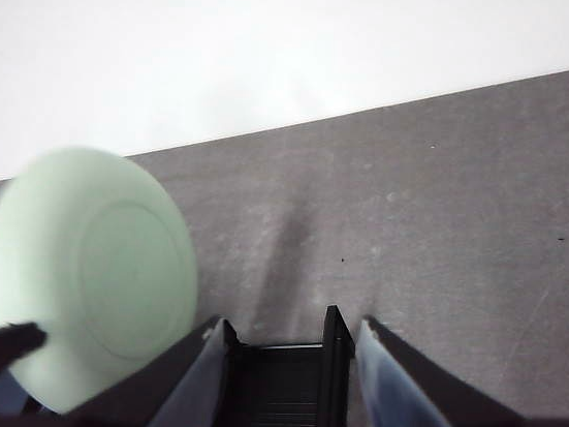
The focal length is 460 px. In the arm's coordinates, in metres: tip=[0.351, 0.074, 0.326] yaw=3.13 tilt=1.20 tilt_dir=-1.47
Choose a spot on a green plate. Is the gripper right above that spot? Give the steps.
Green plate: pixel (88, 254)
Spot straight below the gripper: below the picture
Gap right in the picture ≈ -0.158 m
Gap up in the picture ≈ 0.135 m
Picture right, in the arm's axes = (cos(yaw), sin(yaw)) = (cos(3.13), sin(3.13)) = (-1.000, 0.012)
Picture up, in the arm's axes = (-sin(yaw), cos(yaw)) = (-0.012, -1.000)
Move = gap right × picture right + gap up × picture up = -0.158 × (-1.000, 0.012) + 0.135 × (-0.012, -1.000) = (0.156, -0.137) m
Target = tip + move = (0.351, 0.074) + (0.156, -0.137) = (0.507, -0.063) m
Distance to move = √(0.156² + (-0.137)²) = 0.208 m
Lined up (within 0.02 m)? 0.208 ≥ 0.02, so no
